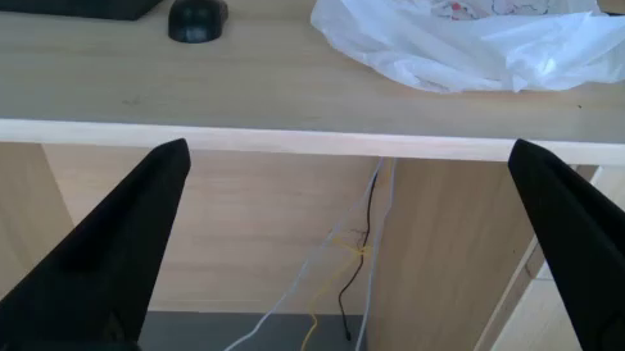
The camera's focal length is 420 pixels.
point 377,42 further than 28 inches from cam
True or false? false
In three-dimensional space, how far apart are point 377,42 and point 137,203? 11.4 inches
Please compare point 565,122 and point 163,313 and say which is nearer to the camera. point 565,122
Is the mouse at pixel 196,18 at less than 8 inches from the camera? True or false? false
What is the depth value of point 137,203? 3.8 inches
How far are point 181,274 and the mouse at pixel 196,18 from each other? 34.8 inches
